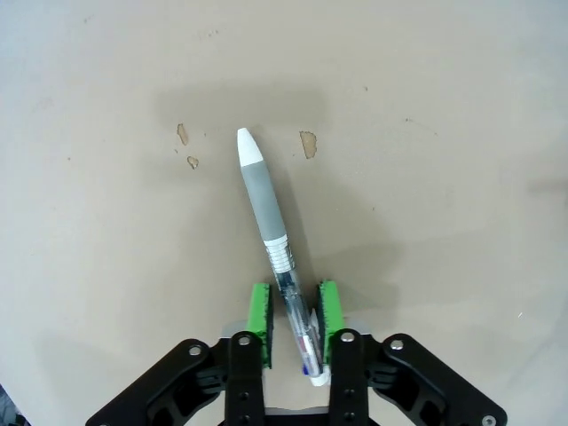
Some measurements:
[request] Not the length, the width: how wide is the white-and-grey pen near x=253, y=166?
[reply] 1.0 centimetres
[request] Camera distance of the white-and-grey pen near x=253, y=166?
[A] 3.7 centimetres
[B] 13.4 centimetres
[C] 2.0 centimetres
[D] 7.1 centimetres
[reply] B
